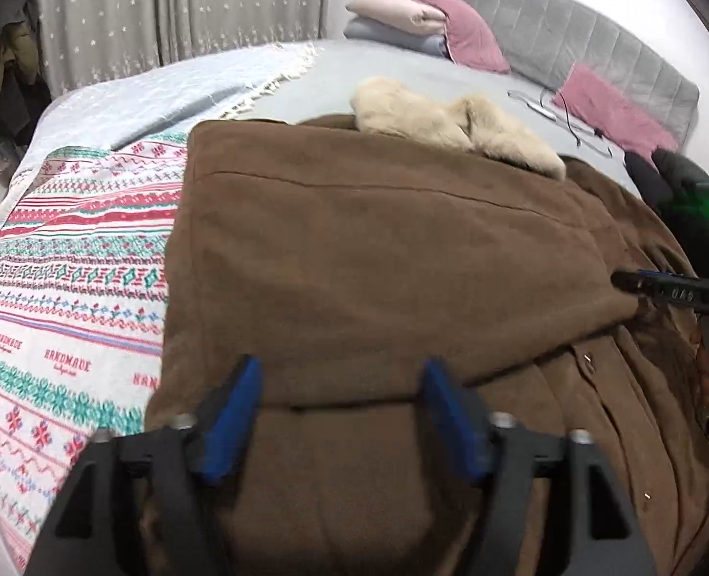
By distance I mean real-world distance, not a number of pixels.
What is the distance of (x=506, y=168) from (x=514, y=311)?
16.8 cm

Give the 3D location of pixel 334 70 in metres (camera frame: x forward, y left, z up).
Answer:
(0.572, 0.042, 0.512)

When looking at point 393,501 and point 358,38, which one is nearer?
point 393,501

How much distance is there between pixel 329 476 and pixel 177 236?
0.477 ft

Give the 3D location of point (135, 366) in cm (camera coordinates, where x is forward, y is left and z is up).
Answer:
(12.2, 11.4, -4.1)

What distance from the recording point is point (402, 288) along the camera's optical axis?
0.147m

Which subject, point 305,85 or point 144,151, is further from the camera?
point 305,85

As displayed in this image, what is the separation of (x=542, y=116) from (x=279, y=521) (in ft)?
3.335

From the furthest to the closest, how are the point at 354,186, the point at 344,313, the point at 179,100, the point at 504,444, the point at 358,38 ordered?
the point at 358,38
the point at 179,100
the point at 354,186
the point at 344,313
the point at 504,444

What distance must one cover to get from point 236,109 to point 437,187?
1.138 feet

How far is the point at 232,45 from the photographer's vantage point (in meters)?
1.409

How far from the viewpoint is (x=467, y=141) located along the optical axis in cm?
26.5

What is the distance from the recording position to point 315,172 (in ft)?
0.619

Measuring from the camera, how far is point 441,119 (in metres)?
0.255

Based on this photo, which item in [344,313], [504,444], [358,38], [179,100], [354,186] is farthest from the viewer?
[358,38]

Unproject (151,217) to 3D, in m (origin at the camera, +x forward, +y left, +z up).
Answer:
(0.196, 0.163, 0.058)

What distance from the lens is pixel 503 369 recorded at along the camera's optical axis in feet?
0.434

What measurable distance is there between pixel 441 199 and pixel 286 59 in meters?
0.772

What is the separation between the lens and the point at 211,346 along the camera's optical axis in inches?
4.52

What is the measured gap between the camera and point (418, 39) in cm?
103.8

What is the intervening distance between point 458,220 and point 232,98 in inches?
16.84

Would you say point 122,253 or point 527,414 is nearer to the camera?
point 527,414

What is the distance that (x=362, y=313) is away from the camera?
0.441 feet
